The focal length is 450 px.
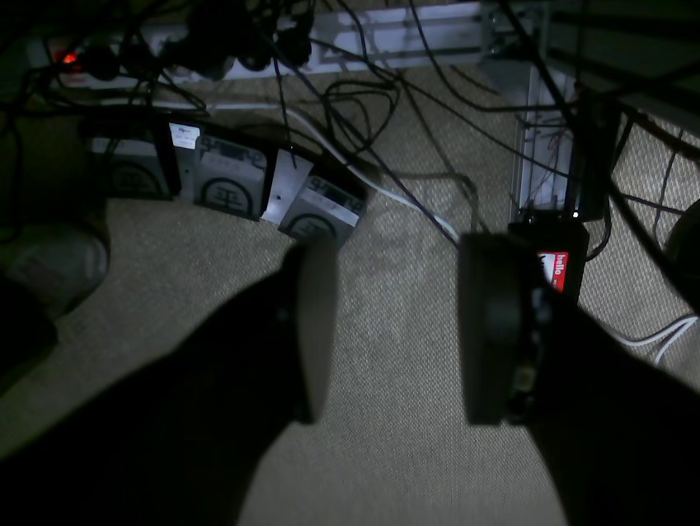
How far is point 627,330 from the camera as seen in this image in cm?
73.7

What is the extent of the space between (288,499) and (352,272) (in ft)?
2.05

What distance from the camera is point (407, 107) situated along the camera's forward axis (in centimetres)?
56.6

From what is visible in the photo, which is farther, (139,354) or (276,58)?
(139,354)

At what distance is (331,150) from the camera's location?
1.997ft

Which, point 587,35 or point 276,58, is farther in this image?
point 276,58

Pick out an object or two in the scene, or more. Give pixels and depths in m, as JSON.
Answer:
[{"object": "power strip", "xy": [251, 70], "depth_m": 0.495}]

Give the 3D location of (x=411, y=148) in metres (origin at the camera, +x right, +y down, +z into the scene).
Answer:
(0.084, -0.152, 0.591)

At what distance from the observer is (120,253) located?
74.6cm

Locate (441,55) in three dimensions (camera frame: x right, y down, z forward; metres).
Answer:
(0.099, -0.222, 0.474)

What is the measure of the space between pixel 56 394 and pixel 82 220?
0.46 metres

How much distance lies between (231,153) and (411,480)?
73.6cm

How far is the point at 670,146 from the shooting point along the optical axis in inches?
22.81

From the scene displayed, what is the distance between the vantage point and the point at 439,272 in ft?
2.21

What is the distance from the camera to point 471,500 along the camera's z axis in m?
0.93

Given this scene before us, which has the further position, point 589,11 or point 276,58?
point 276,58

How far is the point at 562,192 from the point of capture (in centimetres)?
51.9

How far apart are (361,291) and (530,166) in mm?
321
